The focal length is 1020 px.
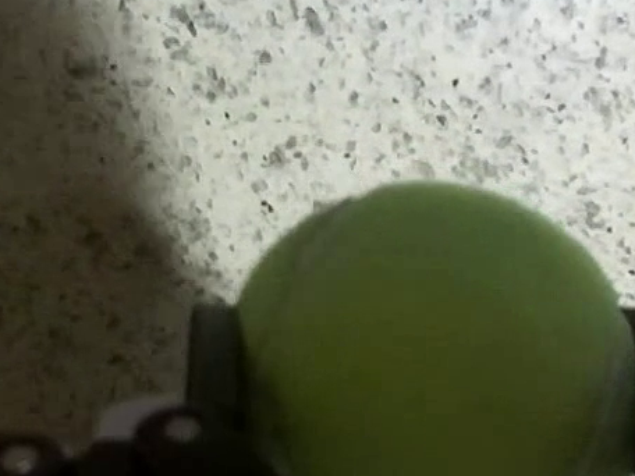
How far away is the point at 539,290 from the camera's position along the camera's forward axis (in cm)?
15.2

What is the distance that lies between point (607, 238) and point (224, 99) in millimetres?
149

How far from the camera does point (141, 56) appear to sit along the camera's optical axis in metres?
0.35

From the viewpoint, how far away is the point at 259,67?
1.165ft

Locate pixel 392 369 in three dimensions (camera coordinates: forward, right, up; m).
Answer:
(0.148, 0.010, -0.019)

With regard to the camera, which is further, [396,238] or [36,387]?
[36,387]

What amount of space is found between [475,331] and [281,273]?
0.03 metres

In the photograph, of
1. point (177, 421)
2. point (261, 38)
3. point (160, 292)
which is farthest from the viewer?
point (160, 292)

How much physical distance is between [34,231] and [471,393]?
0.837 feet

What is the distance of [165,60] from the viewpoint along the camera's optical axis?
13.86 inches

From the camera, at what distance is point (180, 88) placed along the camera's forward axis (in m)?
0.35

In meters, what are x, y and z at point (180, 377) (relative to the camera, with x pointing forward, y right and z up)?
(0.389, -0.053, -0.054)

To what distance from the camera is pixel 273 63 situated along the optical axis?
13.97 inches

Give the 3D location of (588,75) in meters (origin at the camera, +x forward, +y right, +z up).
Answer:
(0.364, 0.093, 0.056)

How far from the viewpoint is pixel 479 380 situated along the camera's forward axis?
0.15 m

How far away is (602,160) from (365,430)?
25.3 centimetres

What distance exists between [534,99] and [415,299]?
230mm

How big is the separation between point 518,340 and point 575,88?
0.23 metres

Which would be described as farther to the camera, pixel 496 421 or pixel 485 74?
pixel 485 74

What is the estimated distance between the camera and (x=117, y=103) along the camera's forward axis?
35.5 cm

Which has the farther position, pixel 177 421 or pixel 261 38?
pixel 261 38

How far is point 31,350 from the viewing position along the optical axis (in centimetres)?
38.2

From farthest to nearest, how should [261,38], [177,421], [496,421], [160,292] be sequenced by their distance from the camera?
[160,292] > [261,38] > [496,421] > [177,421]
